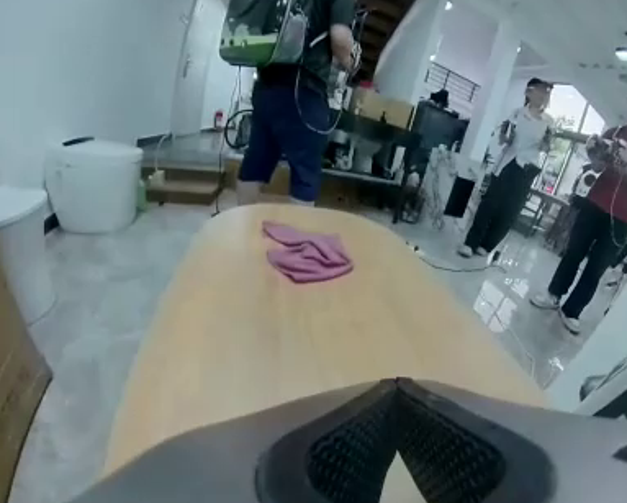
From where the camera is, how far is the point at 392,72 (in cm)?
267.4

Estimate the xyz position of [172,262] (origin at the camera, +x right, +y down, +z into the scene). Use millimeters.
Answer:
(-702, 52, 1231)

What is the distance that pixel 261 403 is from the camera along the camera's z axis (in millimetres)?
227

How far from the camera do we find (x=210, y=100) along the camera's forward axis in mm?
4033

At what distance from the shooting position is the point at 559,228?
2.476 meters

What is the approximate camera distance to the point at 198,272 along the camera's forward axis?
40.8 centimetres

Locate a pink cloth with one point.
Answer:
(306, 254)

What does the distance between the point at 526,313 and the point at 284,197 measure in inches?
86.78

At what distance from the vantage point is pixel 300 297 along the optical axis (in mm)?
382

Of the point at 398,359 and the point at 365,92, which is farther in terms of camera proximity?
the point at 365,92

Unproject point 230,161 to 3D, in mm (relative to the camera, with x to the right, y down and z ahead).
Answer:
(-785, -810, 2274)

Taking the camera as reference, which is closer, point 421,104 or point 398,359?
point 398,359

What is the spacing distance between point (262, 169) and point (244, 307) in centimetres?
106.7

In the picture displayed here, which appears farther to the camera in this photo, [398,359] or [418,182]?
[418,182]

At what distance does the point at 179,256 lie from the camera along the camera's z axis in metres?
1.286

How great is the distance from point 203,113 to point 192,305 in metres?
4.605

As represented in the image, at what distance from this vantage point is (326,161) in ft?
7.536

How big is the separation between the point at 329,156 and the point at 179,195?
4.594 ft
